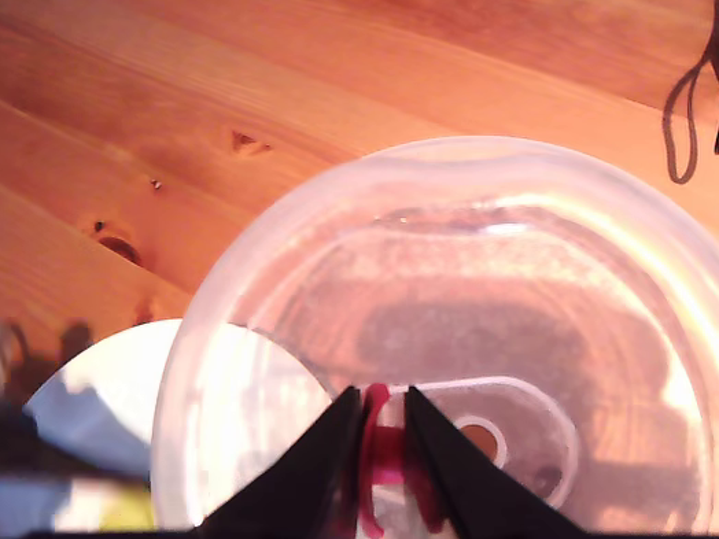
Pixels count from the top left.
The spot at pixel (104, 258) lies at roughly 14.1 inches from the camera.
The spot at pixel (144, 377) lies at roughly 12.4 inches from the camera.
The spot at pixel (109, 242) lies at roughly 14.2 inches from the camera.
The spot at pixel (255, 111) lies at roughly 14.3 inches from the camera.
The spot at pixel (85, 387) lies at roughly 12.6 inches from the camera.
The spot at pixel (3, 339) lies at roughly 14.1 inches from the camera.
